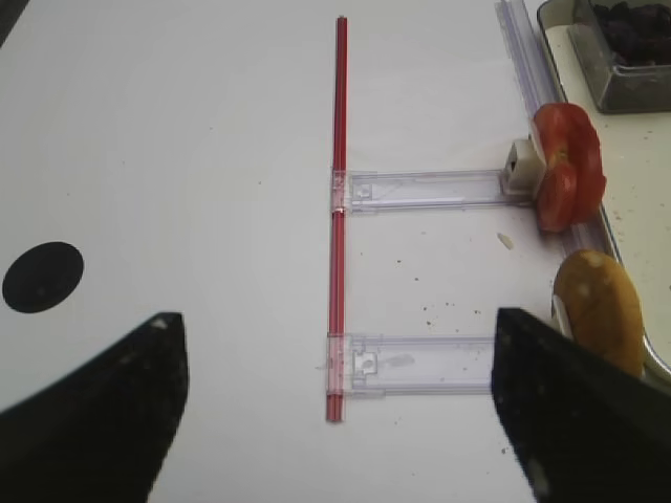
Seen from the camera, point column 555, row 52 lies at a depth of nineteen inches.
Seen from the camera, the white bench @ column 188, row 135 lies at a depth of eighteen inches.
Seen from the camera, point column 287, row 23 lies at a depth of twenty-one inches.
Seen from the camera, point column 531, row 192 lies at a depth of fifteen inches.
